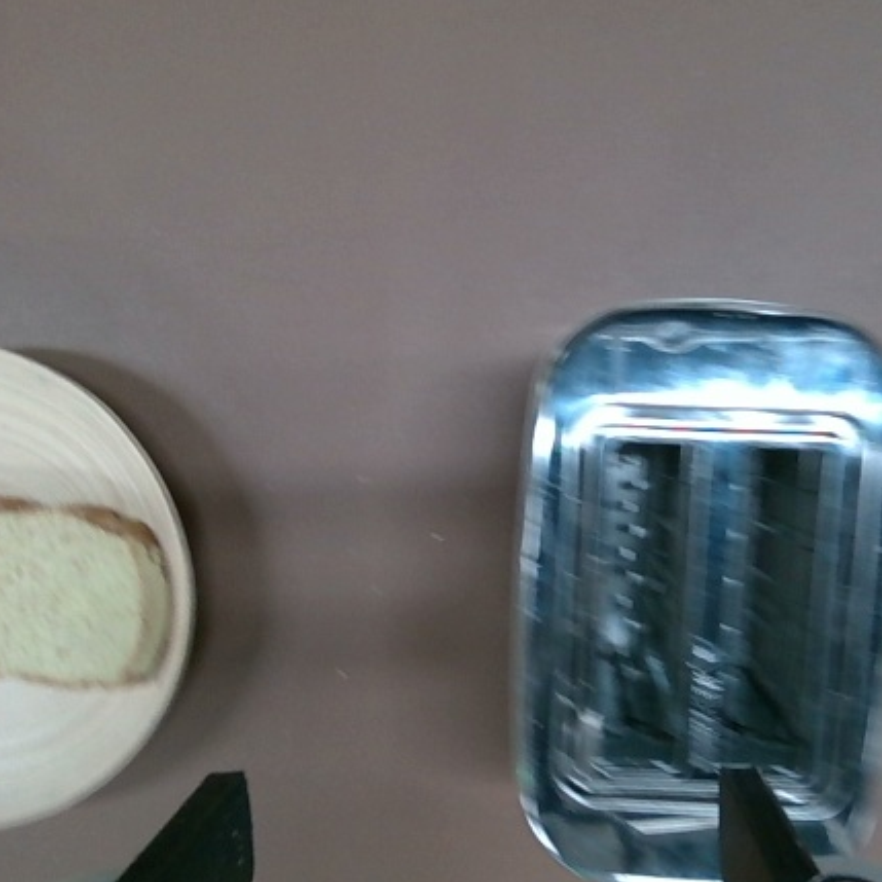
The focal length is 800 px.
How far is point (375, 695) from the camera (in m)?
0.519
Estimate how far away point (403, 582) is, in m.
0.511
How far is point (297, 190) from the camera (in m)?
0.491
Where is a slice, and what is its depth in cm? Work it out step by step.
Position in the image: (60, 586)
Opposite edges: (48, 682), (66, 506)
Size in pixels = √((66 − 48)² + (682 − 506)²) = 177 px
Real size ≈ 11.3 cm
Distance from the camera = focal length × real size ÷ size in pixels = 800 × 11.3 ÷ 177 = 51.1 cm
